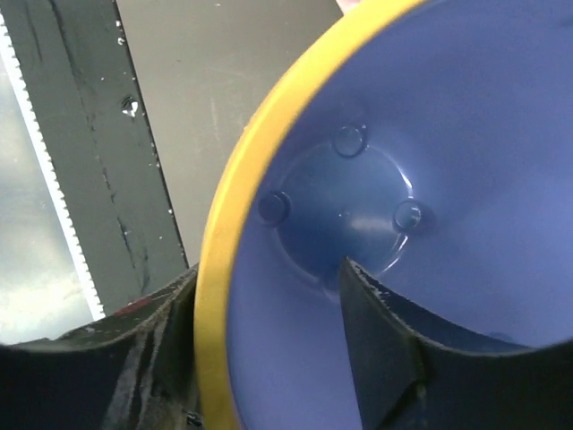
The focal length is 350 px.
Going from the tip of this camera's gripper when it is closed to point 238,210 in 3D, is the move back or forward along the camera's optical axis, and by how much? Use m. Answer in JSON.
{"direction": "back", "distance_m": 0.051}

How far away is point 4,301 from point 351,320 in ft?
1.56

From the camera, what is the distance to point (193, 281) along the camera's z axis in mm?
115

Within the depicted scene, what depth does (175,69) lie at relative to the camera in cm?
37.2

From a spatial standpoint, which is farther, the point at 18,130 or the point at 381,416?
the point at 18,130

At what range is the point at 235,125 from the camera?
1.259 ft

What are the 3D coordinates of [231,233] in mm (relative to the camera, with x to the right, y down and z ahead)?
(-15, 4, 99)

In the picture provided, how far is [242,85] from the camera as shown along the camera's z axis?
14.77 inches

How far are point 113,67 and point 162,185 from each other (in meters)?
0.13

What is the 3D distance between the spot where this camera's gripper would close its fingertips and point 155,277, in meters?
0.31

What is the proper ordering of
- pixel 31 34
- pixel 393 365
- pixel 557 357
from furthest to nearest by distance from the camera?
pixel 31 34 > pixel 393 365 > pixel 557 357

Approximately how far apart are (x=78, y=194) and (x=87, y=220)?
1.21 inches

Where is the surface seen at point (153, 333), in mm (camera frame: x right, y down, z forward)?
(-30, 26, 78)

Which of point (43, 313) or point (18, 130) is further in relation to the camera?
point (43, 313)

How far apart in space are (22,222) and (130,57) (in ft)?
0.74

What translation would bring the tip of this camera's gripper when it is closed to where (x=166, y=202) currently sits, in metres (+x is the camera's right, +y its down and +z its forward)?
(-0.132, -0.037, 0.249)

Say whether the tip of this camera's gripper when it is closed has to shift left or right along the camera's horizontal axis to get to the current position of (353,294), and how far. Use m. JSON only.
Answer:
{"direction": "right", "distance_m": 0.027}

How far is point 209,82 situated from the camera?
0.38m

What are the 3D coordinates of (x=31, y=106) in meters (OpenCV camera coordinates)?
(-0.274, -0.120, 0.373)

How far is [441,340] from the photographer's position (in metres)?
0.07

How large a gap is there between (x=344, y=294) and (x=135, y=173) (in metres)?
0.33

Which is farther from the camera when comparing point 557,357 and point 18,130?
point 18,130

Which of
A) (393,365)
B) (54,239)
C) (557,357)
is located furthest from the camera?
(54,239)

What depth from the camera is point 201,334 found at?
0.333 ft

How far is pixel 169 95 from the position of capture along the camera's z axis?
377mm

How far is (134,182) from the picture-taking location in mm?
392

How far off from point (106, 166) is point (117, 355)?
0.38 metres
